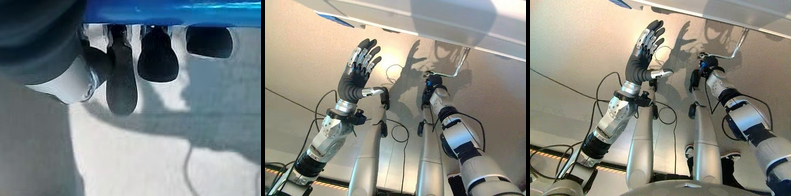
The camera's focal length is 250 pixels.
Operator: What's the camera depth reading for the point at (28, 78)? I need it in inches. Leave out the unit.
Robot: 3
Operator: Which is at a greater distance from the camera, the point at (61, 27) or the point at (168, 63)?
Robot: point at (168, 63)
Operator: Looking at this photo, what's the depth of the point at (128, 95)? I need it in inches. Leave out the unit.
Robot: 6
Operator: Estimate the distance between the camera and the point at (5, 28). I need it in inches. Leave out the unit.
Robot: 2
Operator: Could you estimate how far the point at (60, 54) is from the camera? I need it in inches. Leave out the unit.
Robot: 3
Operator: Please compute the straight-line distance between the point at (0, 71) and the point at (61, 27). I need it in inches. Leave out the unit.
Robot: 1
Operator: How much distance separates the camera from the point at (0, 71)? I need it in inches. Leave out the unit.
Robot: 3
